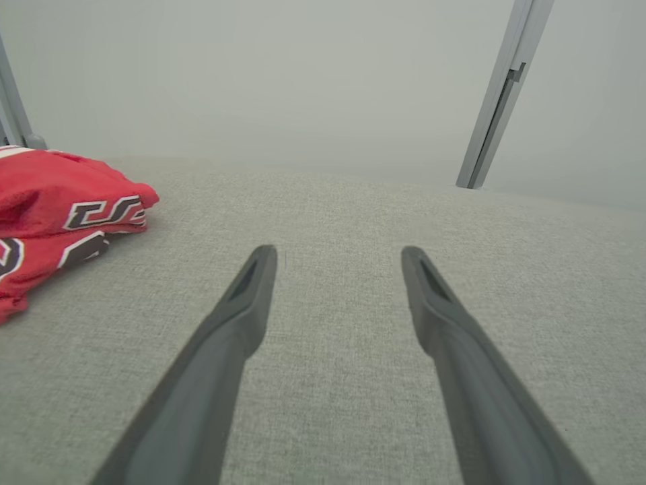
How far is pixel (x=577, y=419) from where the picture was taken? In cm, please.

Pixel (x=577, y=419) appears at a camera distance of 16.9 centimeters.

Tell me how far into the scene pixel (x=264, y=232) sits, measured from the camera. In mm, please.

The distance between the lens and pixel (x=264, y=232) is 290 millimeters.

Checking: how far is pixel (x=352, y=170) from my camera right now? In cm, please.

The range from the camera to pixel (x=352, y=170) is 71.8 centimeters.

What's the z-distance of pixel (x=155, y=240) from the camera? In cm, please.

Pixel (x=155, y=240) appears at a camera distance of 27.4 centimeters.

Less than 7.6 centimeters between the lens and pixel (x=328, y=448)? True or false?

false

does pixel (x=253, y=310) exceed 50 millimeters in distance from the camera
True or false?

true

